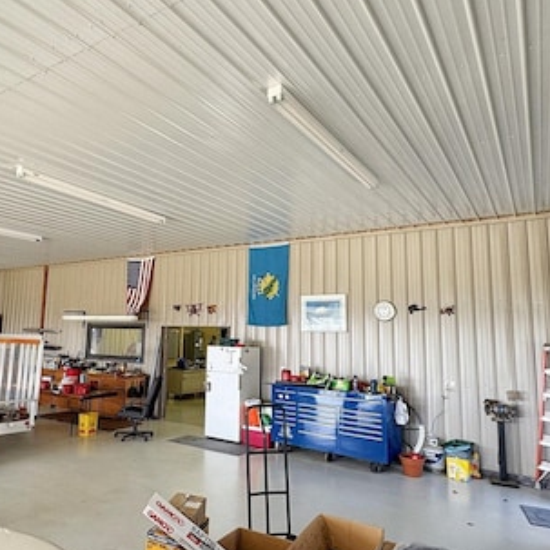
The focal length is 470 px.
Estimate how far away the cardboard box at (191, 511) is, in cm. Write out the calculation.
Edges: (170, 497), (209, 524)
True size ≈ 31.2 cm
Size in pixels = √((209 − 170)² + (524 − 497)²) = 47 px
Depth = focal length × true size / size in pixels = 470 × 31.2 / 47 = 312.0 cm
